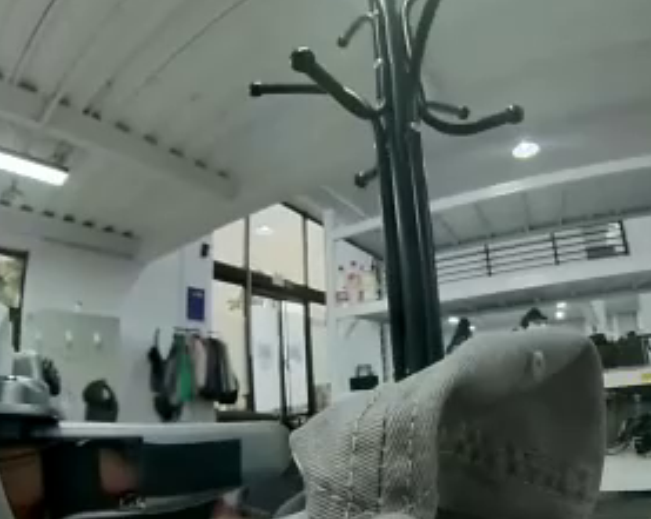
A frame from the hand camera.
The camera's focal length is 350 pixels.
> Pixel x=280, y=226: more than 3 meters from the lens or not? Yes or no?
yes
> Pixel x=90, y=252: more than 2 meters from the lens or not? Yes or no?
yes
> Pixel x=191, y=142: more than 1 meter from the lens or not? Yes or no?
yes
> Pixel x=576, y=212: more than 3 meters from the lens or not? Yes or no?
no
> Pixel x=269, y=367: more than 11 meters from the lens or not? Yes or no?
no
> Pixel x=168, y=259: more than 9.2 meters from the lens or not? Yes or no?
no
